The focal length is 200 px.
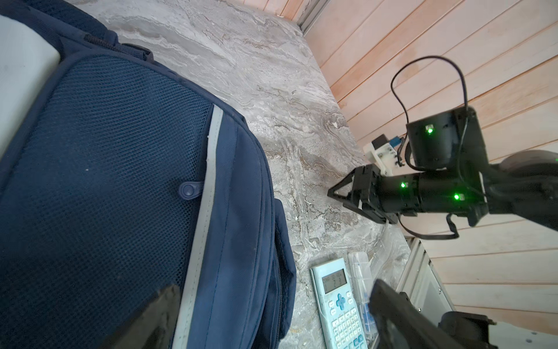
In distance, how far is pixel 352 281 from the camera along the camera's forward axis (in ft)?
1.208

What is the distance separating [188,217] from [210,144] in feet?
0.199

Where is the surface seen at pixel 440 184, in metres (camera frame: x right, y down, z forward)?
(0.216, 0.006, 0.253)

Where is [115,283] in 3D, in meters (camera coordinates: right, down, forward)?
(-0.096, 0.058, 0.118)

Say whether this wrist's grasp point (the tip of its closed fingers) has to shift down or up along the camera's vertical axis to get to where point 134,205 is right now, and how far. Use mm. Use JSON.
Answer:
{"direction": "up", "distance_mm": 34}

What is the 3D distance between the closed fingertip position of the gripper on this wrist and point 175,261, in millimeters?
85

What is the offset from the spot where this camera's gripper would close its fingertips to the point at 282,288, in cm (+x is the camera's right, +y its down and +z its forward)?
(1.1, 6.7, 13.1)

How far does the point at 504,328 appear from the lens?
281 millimetres

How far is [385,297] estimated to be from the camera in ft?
0.264

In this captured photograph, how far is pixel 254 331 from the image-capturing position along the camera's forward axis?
18.4cm

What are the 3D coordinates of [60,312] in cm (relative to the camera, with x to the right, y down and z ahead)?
(-11.0, 6.4, 10.0)

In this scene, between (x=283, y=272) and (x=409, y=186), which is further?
(x=409, y=186)

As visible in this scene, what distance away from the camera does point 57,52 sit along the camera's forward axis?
13.8cm

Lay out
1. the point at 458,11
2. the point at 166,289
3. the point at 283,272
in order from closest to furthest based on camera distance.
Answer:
1. the point at 166,289
2. the point at 283,272
3. the point at 458,11

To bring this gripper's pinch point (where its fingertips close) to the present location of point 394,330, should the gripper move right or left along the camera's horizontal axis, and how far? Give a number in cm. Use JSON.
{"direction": "right", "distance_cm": 4.8}

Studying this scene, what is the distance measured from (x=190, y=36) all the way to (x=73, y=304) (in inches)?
14.87

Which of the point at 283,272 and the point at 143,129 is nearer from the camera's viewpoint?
the point at 143,129

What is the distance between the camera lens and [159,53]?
29.3 centimetres

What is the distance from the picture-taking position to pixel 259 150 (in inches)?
8.38

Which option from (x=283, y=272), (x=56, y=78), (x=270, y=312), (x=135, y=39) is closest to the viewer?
(x=56, y=78)

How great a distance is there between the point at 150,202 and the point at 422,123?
0.988ft

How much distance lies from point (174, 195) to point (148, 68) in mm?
100

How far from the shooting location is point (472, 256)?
1.743ft

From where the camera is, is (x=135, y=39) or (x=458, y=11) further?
(x=458, y=11)

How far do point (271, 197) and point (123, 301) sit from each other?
0.457 feet

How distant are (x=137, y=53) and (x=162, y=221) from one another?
0.163 m

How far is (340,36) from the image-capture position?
603 millimetres
